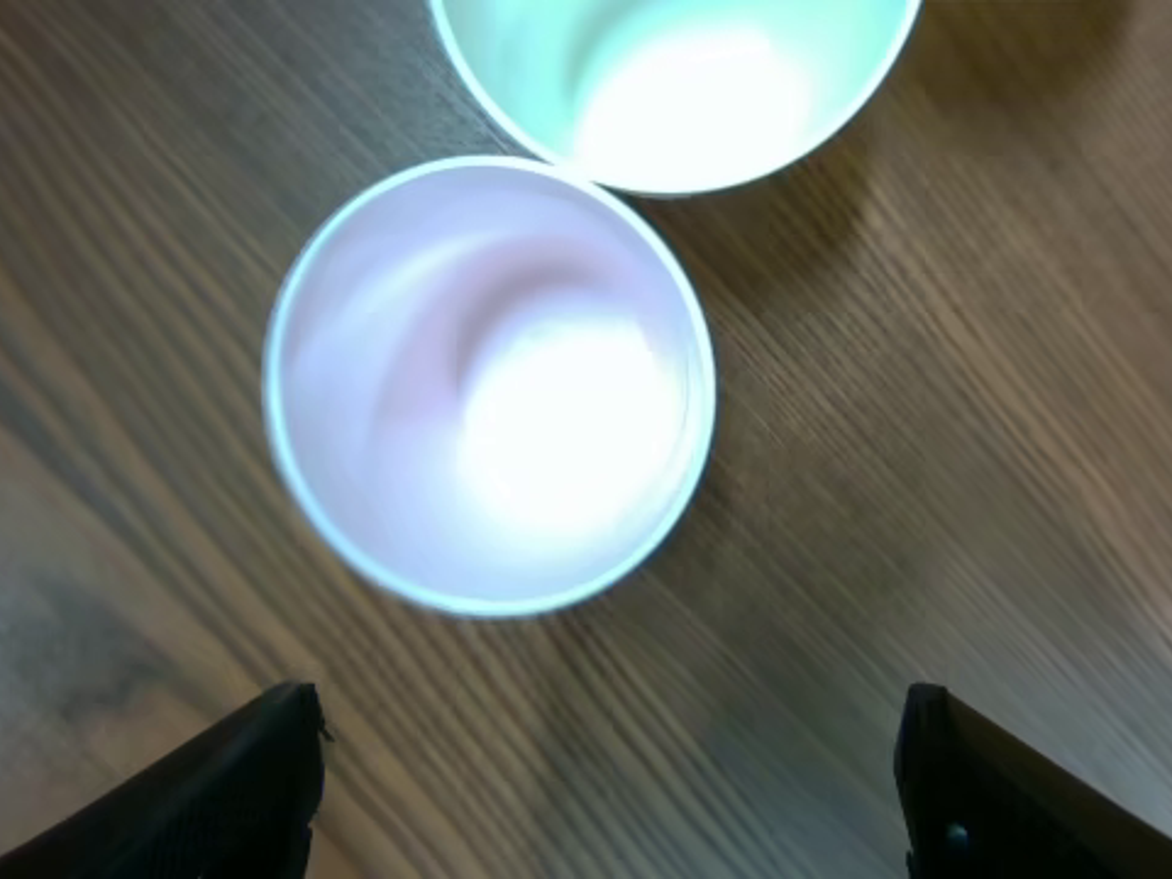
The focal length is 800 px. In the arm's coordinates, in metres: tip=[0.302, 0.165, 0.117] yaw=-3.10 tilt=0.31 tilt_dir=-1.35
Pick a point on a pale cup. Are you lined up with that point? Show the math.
Pale cup: pixel (672, 72)
Where the gripper would land: (637, 497)
Gap right in the image ≈ 0.008 m
Gap up in the image ≈ 0.112 m
Image right, in the arm's axes = (cos(yaw), sin(yaw)) = (cos(-3.10), sin(-3.10)) = (-0.999, -0.042)
Image up, in the arm's axes = (-sin(yaw), cos(yaw)) = (0.042, -0.999)
Move = gap right × image right + gap up × image up = 0.008 × (-0.999, -0.042) + 0.112 × (0.042, -0.999) = (-0.003, -0.112) m
Target = tip + move = (0.302, 0.165) + (-0.003, -0.112) = (0.299, 0.053) m
Distance to move = √((-0.003)² + (-0.112)²) = 0.112 m
Lined up (within 0.02 m)? 0.112 ≥ 0.02, so no
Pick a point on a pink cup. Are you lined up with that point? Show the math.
Pink cup: pixel (491, 387)
Where the gripper would land: (637, 497)
Gap right in the image ≈ -0.040 m
Gap up in the image ≈ 0.031 m
Image right, in the arm's axes = (cos(yaw), sin(yaw)) = (cos(-3.10), sin(-3.10)) = (-0.999, -0.042)
Image up, in the arm's axes = (-sin(yaw), cos(yaw)) = (0.042, -0.999)
Move = gap right × image right + gap up × image up = -0.040 × (-0.999, -0.042) + 0.031 × (0.042, -0.999) = (0.041, -0.029) m
Target = tip + move = (0.302, 0.165) + (0.041, -0.029) = (0.343, 0.136) m
Distance to move = √(0.041² + (-0.029)²) = 0.050 m
Lined up (within 0.02 m)? 0.050 ≥ 0.02, so no
